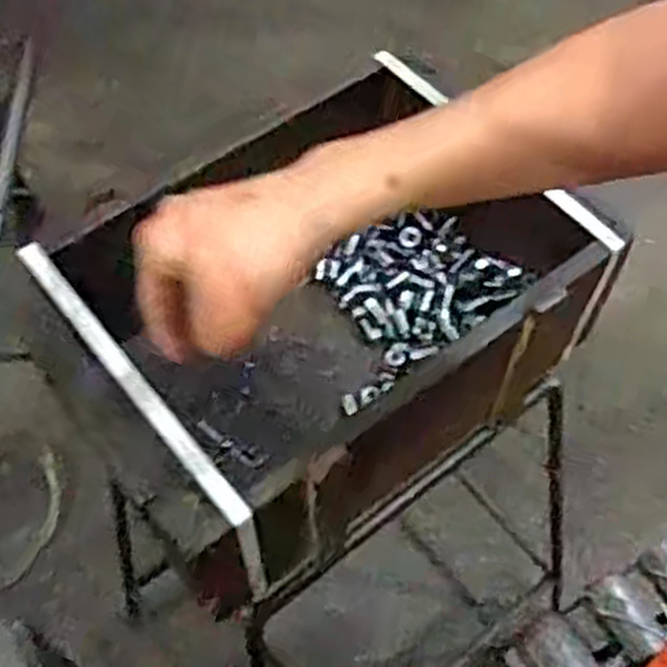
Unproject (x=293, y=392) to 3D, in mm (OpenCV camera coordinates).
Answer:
(-30, 45, 679)

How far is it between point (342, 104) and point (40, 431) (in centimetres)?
90.5

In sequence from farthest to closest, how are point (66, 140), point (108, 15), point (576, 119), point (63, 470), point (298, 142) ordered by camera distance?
1. point (108, 15)
2. point (66, 140)
3. point (63, 470)
4. point (298, 142)
5. point (576, 119)

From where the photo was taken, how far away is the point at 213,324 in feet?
1.38

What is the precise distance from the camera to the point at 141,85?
1783mm

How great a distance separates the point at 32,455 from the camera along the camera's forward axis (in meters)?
1.36

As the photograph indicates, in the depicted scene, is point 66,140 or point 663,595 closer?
point 663,595

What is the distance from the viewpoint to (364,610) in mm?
1216

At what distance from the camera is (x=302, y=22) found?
197.9 centimetres

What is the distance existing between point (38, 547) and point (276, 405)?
767mm

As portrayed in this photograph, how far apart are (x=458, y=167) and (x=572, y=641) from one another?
382 mm

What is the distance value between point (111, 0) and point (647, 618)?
1.54 m

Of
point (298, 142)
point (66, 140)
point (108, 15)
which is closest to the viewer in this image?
point (298, 142)

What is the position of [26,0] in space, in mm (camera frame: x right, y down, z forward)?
(-598, -649, 1722)

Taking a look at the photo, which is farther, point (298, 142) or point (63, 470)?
point (63, 470)

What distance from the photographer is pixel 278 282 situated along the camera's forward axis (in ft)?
1.33

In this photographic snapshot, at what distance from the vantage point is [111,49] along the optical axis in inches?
69.08

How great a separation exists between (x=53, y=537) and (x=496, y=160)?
1065 millimetres

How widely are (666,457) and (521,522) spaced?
0.892 feet

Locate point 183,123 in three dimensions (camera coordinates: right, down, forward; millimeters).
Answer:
(-275, -385, 1627)

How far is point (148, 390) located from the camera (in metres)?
0.52

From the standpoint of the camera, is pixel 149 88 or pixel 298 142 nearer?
pixel 298 142

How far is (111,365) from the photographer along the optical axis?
0.53 meters
